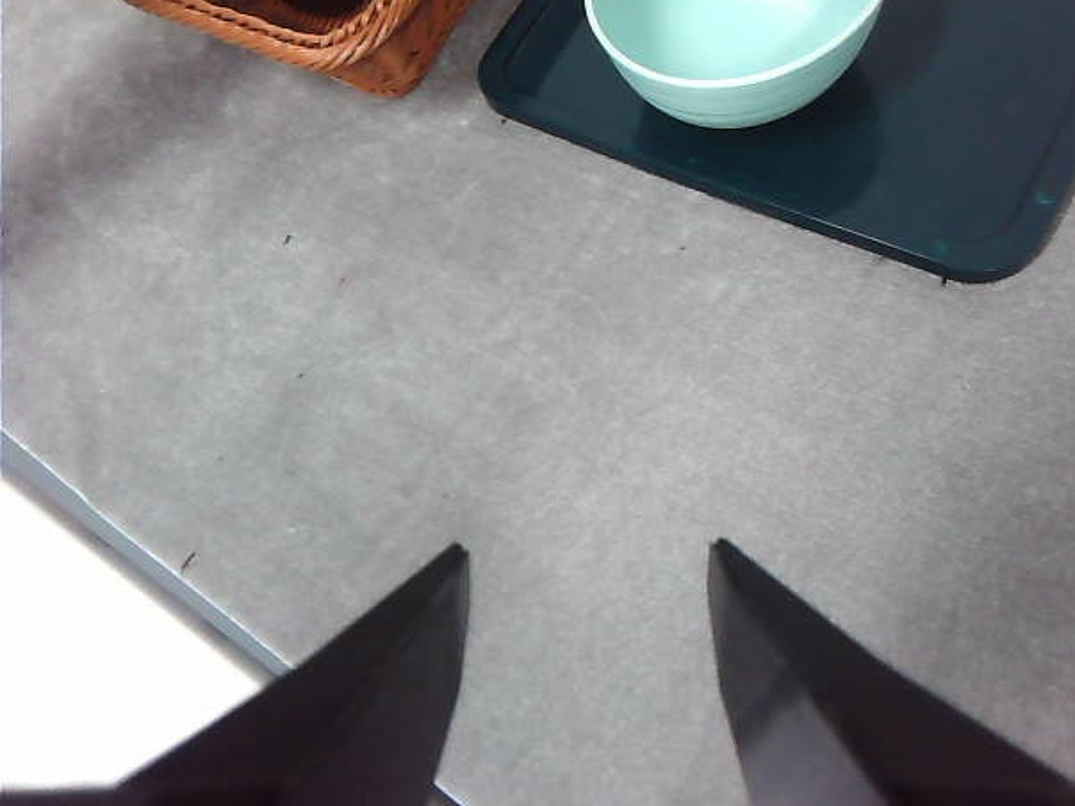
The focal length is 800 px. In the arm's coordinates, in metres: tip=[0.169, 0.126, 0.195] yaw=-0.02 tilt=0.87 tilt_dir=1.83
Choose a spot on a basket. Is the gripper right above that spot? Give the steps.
Basket: at (382, 47)
Going straight down, the gripper lands at: (737, 681)
Offset right in the image ≈ -0.132 m
Offset up in the image ≈ 0.266 m
Image right, in the arm's axes = (cos(yaw), sin(yaw)) = (cos(-0.02), sin(-0.02)) = (1.000, -0.020)
Image up, in the arm's axes = (-sin(yaw), cos(yaw)) = (0.020, 1.000)
Move = offset right * image right + offset up * image up = -0.132 * (1.000, -0.020) + 0.266 * (0.020, 1.000) = (-0.127, 0.269) m
New position = tip + move = (0.169, 0.126) + (-0.127, 0.269) = (0.042, 0.395) m
Length of the move = sqrt((-0.127)^2 + 0.269^2) = 0.297 m
Lined up (within 0.02 m)? 0.297 >= 0.02, so no
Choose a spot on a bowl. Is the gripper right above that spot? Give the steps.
Bowl: at (726, 38)
Going straight down, the gripper lands at: (737, 681)
Offset right in the image ≈ 0.017 m
Offset up in the image ≈ 0.276 m
Image right, in the arm's axes = (cos(yaw), sin(yaw)) = (cos(-0.02), sin(-0.02)) = (1.000, -0.020)
Image up, in the arm's axes = (-sin(yaw), cos(yaw)) = (0.020, 1.000)
Move = offset right * image right + offset up * image up = 0.017 * (1.000, -0.020) + 0.276 * (0.020, 1.000) = (0.023, 0.276) m
New position = tip + move = (0.169, 0.126) + (0.023, 0.276) = (0.192, 0.402) m
Length of the move = sqrt(0.023^2 + 0.276^2) = 0.277 m
Lined up (within 0.02 m)? 0.277 >= 0.02, so no
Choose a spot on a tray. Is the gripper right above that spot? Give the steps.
Tray: at (940, 156)
Going straight down, the gripper lands at: (737, 681)
Offset right in the image ≈ 0.096 m
Offset up in the image ≈ 0.196 m
Image right, in the arm's axes = (cos(yaw), sin(yaw)) = (cos(-0.02), sin(-0.02)) = (1.000, -0.020)
Image up, in the arm's axes = (-sin(yaw), cos(yaw)) = (0.020, 1.000)
Move = offset right * image right + offset up * image up = 0.096 * (1.000, -0.020) + 0.196 * (0.020, 1.000) = (0.100, 0.194) m
New position = tip + move = (0.169, 0.126) + (0.100, 0.194) = (0.269, 0.320) m
Length of the move = sqrt(0.100^2 + 0.194^2) = 0.218 m
Lined up (within 0.02 m)? 0.218 >= 0.02, so no
